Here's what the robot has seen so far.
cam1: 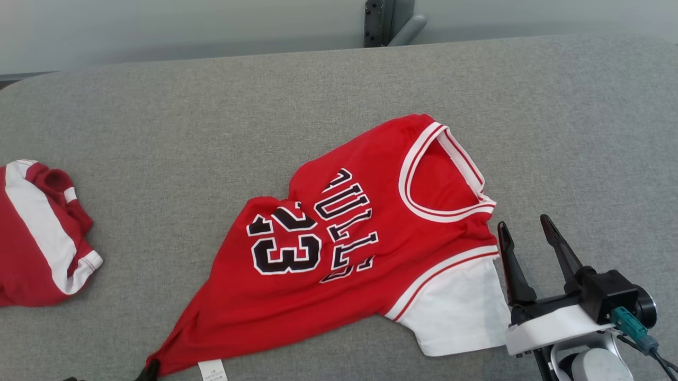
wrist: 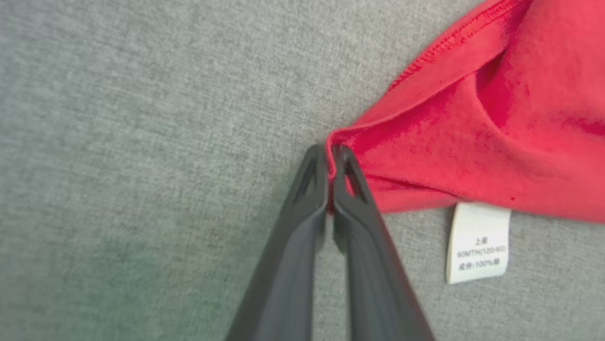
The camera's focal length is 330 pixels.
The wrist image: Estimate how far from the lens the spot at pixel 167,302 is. 92 mm
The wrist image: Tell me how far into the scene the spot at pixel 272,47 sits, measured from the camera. 102 mm
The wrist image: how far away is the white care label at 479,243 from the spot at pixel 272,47 103 mm
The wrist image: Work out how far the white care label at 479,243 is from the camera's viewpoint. 122 mm
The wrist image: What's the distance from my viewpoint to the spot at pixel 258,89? 100 mm
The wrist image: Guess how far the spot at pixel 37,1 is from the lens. 82 mm
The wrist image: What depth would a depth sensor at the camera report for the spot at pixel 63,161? 84 mm
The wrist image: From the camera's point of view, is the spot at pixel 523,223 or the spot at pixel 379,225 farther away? The spot at pixel 523,223
